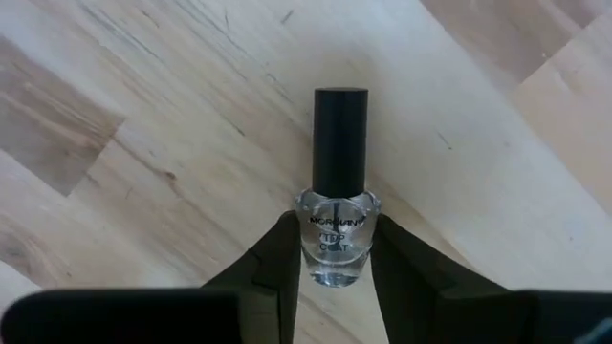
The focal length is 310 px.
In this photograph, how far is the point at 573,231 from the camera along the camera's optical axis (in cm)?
10.8

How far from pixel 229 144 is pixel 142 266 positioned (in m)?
0.062

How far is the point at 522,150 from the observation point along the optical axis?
0.329 feet

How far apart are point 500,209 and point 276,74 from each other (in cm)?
8.9

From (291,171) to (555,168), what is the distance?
0.088 metres

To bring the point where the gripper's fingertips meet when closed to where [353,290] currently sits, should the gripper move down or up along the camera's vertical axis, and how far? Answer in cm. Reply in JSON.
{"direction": "down", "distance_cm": 2.7}

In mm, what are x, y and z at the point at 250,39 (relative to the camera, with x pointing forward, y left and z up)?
(95, 17, 41)

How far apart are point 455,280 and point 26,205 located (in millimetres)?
147

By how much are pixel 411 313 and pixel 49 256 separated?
13.7 centimetres

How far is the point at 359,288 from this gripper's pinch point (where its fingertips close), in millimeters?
29

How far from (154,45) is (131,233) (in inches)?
2.72

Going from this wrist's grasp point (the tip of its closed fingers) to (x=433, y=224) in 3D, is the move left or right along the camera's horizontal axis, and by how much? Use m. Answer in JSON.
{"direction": "right", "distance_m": 0.034}

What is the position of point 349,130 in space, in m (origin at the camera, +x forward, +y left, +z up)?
(0.084, -0.012, 0.012)

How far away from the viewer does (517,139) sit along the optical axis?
0.326 feet

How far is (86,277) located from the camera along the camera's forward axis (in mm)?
124

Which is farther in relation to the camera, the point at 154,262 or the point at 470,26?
the point at 154,262

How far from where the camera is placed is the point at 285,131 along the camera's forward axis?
0.102 m

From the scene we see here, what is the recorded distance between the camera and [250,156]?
10.6cm

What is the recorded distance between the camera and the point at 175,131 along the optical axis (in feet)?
0.342

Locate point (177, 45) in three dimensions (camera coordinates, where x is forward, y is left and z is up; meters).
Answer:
(0.096, 0.041, 0.040)

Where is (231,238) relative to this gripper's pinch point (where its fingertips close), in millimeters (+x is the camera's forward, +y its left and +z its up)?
(6, 39, -6)

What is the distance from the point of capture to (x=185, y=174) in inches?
4.29

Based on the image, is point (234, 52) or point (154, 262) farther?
point (154, 262)

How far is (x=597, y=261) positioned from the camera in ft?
0.362
